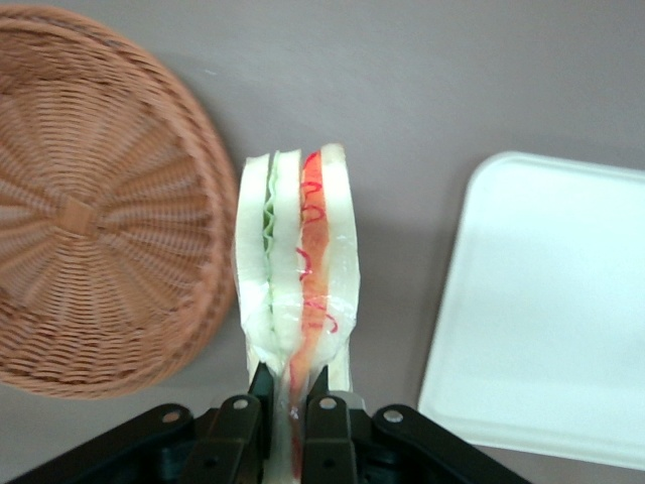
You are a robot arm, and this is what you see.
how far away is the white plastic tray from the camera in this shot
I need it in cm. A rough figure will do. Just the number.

35

